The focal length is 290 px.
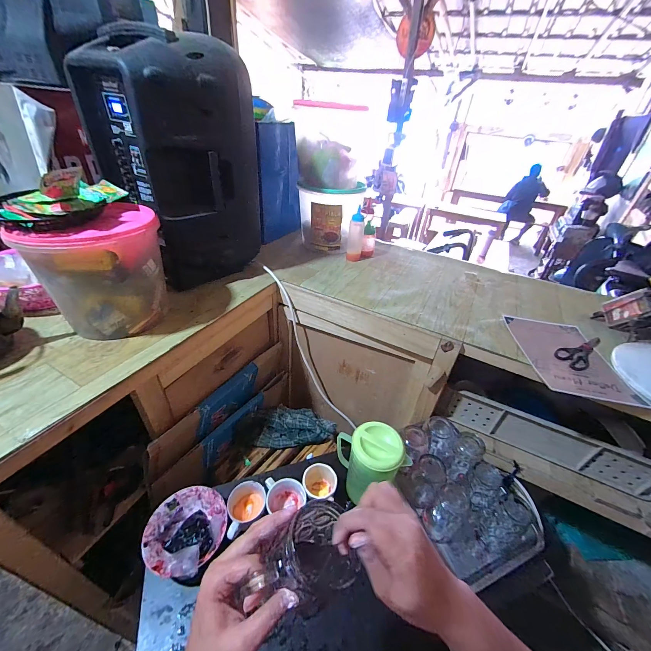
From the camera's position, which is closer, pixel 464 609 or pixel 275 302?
pixel 464 609

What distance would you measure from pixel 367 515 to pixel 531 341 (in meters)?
0.73

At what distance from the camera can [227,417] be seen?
34.86 inches

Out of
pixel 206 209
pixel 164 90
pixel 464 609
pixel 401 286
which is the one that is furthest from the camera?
pixel 401 286

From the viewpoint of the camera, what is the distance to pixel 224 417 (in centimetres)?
87.6

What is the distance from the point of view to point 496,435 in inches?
36.10

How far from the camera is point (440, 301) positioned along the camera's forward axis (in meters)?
0.91

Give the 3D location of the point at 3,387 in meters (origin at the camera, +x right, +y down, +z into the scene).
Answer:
(-0.599, 0.116, 0.542)

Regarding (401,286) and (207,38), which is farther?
(401,286)

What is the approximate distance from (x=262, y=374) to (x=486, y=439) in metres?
0.76

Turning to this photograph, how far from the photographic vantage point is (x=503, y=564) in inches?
24.51

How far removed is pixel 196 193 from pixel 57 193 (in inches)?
10.85

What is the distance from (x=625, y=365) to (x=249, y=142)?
109.9 centimetres

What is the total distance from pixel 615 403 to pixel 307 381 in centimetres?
89.4

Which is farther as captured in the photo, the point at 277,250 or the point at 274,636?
the point at 277,250

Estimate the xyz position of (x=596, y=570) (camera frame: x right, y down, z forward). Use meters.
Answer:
(1.037, 0.937, 1.117)

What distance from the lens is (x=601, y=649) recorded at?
1060mm

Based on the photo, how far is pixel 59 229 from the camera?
1.838 feet

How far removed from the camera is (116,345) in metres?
0.66

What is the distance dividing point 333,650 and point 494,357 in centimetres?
67.7

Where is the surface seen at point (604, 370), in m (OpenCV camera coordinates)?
(0.671, 0.109, 0.702)

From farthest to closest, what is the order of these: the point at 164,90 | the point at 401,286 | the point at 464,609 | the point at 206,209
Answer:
the point at 401,286, the point at 206,209, the point at 164,90, the point at 464,609

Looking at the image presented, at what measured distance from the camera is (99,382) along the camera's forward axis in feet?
1.86
